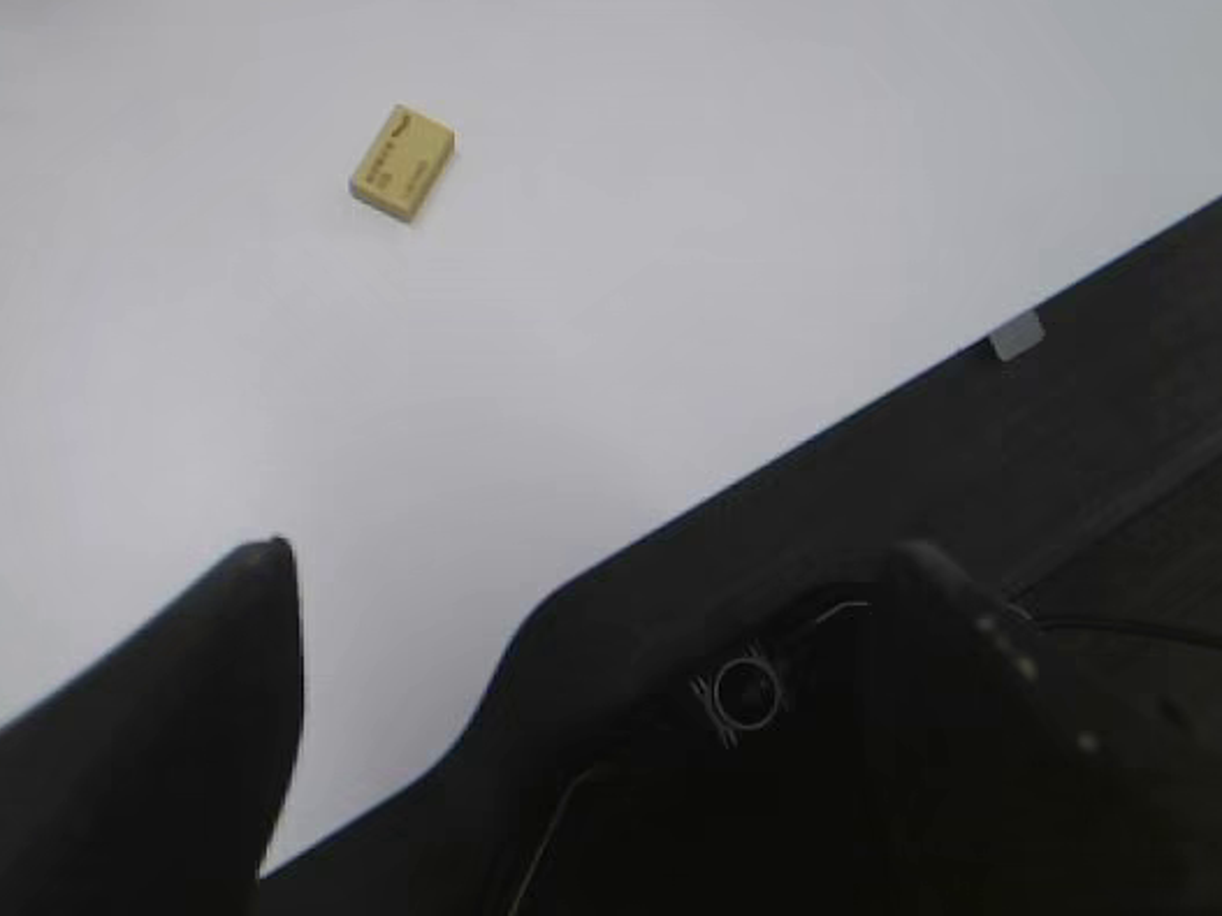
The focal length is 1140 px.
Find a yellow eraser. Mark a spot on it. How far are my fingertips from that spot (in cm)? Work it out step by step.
Where the fingertips would meet: pixel (582, 629), depth ≈ 12.0 cm
Yellow eraser: pixel (395, 179), depth ≈ 32.7 cm
Ahead = object depth - fingertip depth = 32.7 - 12.0 = 20.7 cm
Right of the fingertips ≈ -5.0 cm
Down from the fingertips ≈ -7.3 cm
Total distance = sqrt(ahead^2 + right^2 + down^2) = sqrt(20.7^2 + (-5.0)^2 + (-7.3)^2) = 22.5 cm
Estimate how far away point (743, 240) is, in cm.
34.1
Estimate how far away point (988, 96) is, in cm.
36.7
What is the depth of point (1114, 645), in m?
1.106
